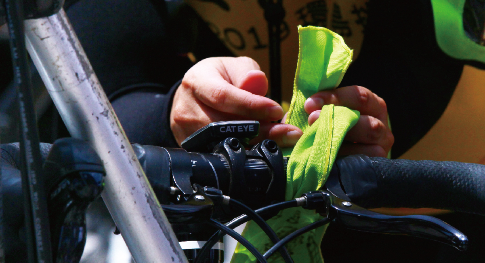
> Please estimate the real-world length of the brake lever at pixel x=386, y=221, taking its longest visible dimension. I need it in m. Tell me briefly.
It's 0.115 m long.
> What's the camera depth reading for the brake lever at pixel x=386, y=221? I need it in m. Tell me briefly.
That's 0.406 m.
